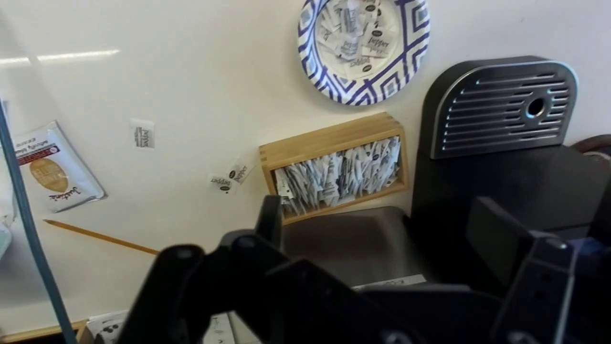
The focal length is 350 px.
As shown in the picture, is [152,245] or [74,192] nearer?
[74,192]

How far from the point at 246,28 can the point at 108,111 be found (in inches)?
7.28

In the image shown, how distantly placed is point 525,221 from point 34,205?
0.575m

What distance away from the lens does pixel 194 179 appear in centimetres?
46.4

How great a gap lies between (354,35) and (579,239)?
1.032 ft

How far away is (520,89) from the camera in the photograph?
0.443 meters

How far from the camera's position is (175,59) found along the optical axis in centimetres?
39.0

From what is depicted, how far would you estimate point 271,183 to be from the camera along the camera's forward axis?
41.7cm

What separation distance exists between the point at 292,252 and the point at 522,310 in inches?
15.52

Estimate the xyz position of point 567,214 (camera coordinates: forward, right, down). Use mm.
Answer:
(373, 276, 44)

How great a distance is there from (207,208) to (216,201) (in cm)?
1.7

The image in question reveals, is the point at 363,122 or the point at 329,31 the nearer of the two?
the point at 329,31

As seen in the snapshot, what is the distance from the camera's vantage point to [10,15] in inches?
13.58

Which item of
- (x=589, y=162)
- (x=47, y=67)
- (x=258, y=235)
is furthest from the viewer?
(x=589, y=162)

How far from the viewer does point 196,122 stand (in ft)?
1.404

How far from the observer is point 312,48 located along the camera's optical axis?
39.4cm

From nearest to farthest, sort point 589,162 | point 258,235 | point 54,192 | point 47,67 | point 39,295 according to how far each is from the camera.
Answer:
1. point 258,235
2. point 47,67
3. point 54,192
4. point 589,162
5. point 39,295

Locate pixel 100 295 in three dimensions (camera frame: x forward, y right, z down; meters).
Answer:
(0.530, -0.314, 0.185)

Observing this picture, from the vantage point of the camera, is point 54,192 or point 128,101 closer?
point 128,101

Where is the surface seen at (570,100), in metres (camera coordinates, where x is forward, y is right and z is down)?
(0.464, 0.347, -0.097)

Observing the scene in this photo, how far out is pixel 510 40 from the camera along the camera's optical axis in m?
0.450

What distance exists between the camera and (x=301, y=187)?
414mm

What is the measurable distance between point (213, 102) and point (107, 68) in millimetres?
115
